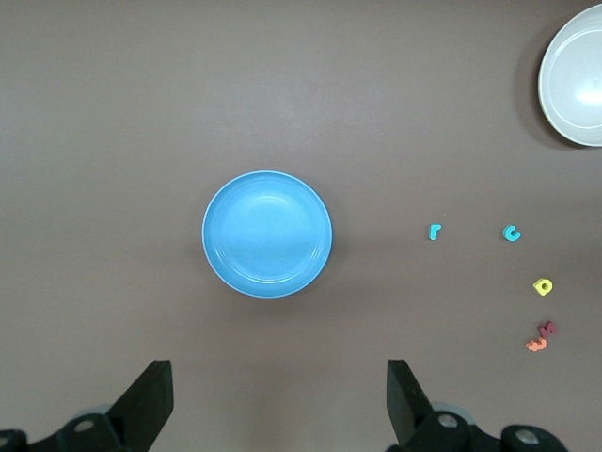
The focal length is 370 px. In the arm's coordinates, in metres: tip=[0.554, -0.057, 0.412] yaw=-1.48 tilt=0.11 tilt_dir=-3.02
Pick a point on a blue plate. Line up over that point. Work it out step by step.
Blue plate: pixel (266, 233)
Going straight down, the gripper lands at: (296, 217)
Error right in the picture ≈ -0.047 m
Error up in the picture ≈ -0.024 m
Picture right, in the arm's axes = (cos(yaw), sin(yaw)) = (cos(-1.48), sin(-1.48)) = (0.091, -0.996)
Picture up, in the arm's axes = (-sin(yaw), cos(yaw)) = (0.996, 0.091)
Move = error right × picture right + error up × picture up = -0.047 × (0.091, -0.996) + (-0.024) × (0.996, 0.091) = (-0.028, 0.045) m
Goal = tip + move = (0.554, -0.057) + (-0.028, 0.045) = (0.526, -0.012) m
Length of the move = √((-0.028)² + 0.045²) = 0.053 m
Lined up already (within 0.02 m)? 0.053 ≥ 0.02, so no
